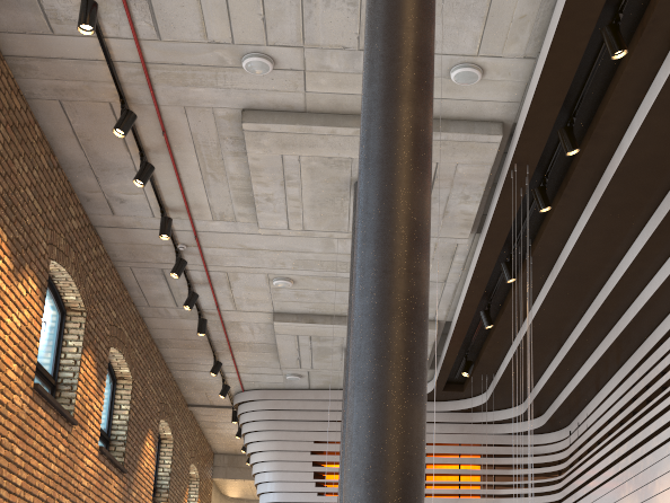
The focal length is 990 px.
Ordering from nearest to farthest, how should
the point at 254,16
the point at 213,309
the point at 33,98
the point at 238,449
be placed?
the point at 254,16, the point at 33,98, the point at 213,309, the point at 238,449

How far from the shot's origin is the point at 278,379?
56.3 feet

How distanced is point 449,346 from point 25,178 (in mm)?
7199

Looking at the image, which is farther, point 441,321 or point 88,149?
point 441,321

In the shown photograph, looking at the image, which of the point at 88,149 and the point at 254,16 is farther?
the point at 88,149

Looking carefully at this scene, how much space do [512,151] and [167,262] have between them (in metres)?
5.06

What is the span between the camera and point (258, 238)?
38.4ft

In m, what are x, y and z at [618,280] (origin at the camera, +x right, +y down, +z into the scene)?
(3.10, 0.32, 10.87)

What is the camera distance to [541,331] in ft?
42.9

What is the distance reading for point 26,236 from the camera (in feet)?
30.2

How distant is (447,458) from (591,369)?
4405 mm

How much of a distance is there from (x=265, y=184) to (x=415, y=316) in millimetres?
5649

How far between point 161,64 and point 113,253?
4288 mm

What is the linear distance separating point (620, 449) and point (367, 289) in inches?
345

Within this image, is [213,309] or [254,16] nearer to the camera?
[254,16]

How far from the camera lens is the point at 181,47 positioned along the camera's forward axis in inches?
327

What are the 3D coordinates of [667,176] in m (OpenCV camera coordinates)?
(3.00, -0.67, 9.07)

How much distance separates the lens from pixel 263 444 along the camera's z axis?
17.6 metres

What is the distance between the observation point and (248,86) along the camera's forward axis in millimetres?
8772

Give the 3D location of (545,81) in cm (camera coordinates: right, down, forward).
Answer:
(168, -134, 813)

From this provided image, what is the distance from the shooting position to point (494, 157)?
940 cm

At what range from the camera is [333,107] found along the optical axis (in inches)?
355

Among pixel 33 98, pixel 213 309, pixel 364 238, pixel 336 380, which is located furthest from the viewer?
pixel 336 380
